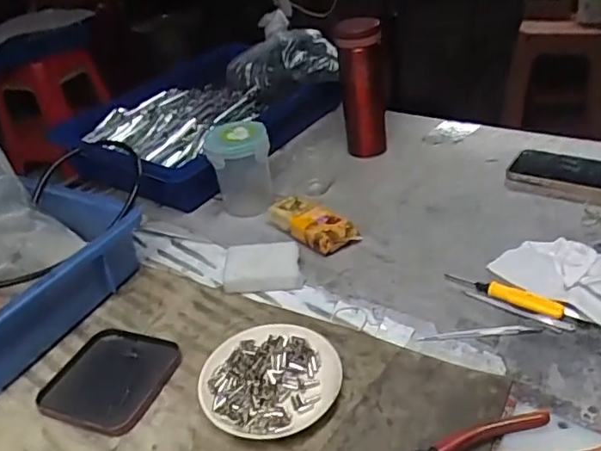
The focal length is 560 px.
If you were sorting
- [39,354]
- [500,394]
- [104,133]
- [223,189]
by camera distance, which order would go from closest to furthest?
[500,394]
[39,354]
[223,189]
[104,133]

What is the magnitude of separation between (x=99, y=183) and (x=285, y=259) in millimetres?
353

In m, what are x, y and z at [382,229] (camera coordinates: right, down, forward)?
(0.096, 0.005, 0.659)

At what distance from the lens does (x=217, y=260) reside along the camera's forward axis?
0.647 meters

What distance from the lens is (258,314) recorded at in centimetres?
56.9

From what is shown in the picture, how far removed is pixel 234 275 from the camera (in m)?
0.592

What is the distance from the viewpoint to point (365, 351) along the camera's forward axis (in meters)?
0.505

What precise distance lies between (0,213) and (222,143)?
24.3cm

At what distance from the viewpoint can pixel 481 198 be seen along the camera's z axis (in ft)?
2.176

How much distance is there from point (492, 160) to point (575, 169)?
9.9 cm

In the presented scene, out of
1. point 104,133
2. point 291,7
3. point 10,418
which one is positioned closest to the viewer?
point 10,418

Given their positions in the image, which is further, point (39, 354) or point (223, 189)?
point (223, 189)

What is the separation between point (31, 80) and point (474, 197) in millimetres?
1750

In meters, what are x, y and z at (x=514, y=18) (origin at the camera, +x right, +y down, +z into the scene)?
(0.609, -0.588, 1.583)

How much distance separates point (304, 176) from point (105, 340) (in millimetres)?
349

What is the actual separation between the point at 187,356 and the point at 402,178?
1.156ft

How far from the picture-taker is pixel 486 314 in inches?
20.47

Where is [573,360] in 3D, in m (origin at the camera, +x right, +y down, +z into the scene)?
(0.226, 0.112, 0.461)

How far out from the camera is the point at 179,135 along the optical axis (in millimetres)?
748

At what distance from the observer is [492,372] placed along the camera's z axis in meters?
0.465

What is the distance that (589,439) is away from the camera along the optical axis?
40.1 cm

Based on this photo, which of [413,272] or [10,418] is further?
[413,272]

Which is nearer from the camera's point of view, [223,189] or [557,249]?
[557,249]
